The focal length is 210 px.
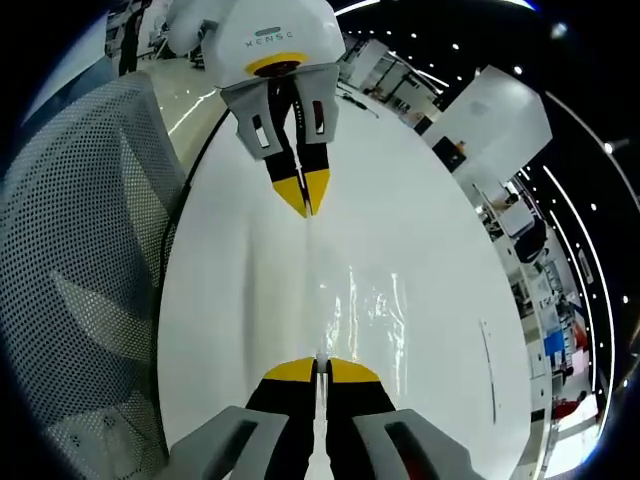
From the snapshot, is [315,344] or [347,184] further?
[347,184]

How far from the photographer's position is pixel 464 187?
1995 mm

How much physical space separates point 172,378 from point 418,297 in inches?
13.11

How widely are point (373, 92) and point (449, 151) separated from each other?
3.444 m

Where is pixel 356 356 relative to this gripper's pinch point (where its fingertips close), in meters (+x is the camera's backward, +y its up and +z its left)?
(-0.079, -0.054, -0.027)

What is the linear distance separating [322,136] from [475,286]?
0.542 meters

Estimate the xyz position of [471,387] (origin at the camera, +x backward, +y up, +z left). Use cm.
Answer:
(-26.3, -25.2, -28.6)

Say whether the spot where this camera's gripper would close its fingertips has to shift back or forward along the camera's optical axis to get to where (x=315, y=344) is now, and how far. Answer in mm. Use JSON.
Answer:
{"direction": "forward", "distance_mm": 66}

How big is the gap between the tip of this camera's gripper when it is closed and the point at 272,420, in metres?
0.084

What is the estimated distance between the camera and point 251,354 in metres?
0.162

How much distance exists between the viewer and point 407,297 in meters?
0.290

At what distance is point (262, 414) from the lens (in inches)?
1.98

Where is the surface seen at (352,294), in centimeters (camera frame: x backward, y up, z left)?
(-24.6, -4.7, -3.8)

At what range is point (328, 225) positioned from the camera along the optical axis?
0.939ft

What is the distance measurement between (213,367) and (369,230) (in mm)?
281

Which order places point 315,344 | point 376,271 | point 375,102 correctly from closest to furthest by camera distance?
1. point 315,344
2. point 376,271
3. point 375,102

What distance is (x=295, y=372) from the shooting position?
82 mm

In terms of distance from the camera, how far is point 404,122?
130.5 cm

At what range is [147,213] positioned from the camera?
0.170 meters

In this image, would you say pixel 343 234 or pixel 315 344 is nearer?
pixel 315 344

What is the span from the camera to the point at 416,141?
1037mm

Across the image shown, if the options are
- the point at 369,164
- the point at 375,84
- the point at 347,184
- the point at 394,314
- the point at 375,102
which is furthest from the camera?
the point at 375,84

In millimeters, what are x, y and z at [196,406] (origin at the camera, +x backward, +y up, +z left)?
(-115, -123, 100)

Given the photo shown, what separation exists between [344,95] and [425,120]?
2.303 metres

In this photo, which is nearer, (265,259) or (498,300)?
(265,259)

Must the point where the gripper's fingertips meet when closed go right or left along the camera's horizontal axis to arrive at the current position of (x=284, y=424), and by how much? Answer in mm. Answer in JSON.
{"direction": "left", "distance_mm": 22}

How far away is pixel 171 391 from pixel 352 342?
0.186 m
